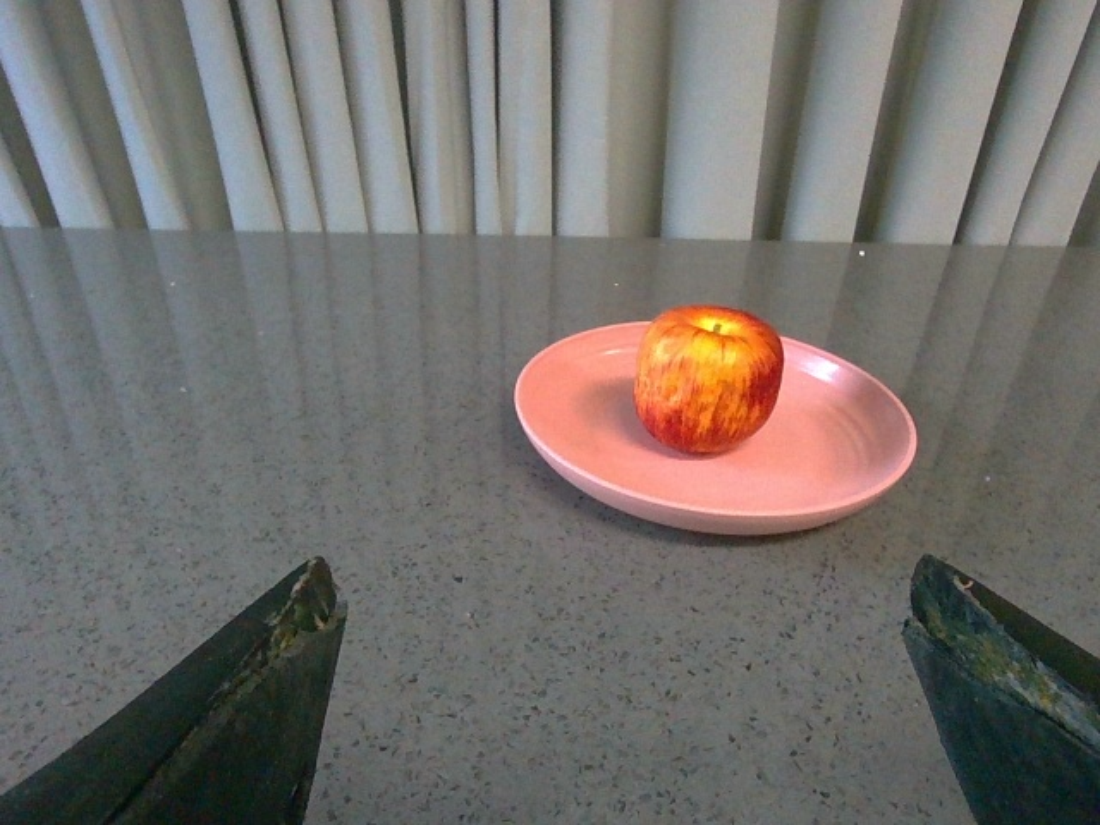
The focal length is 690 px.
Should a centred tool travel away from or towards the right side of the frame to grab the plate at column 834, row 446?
towards

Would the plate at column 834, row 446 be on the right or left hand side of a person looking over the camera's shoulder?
right

